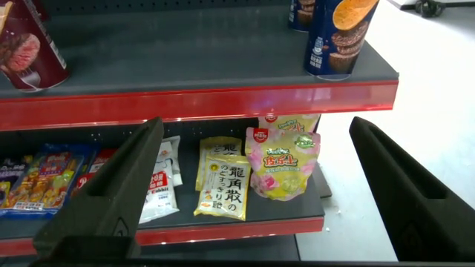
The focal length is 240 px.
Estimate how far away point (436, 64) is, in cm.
195.2
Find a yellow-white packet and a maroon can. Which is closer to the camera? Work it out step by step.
Yellow-white packet: pixel (223, 195), depth ≈ 66.5 cm
Maroon can: pixel (32, 61), depth ≈ 28.4 cm
Comparison: 28.4 < 66.5
Answer: maroon can
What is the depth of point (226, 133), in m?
0.83
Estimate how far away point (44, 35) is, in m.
0.29
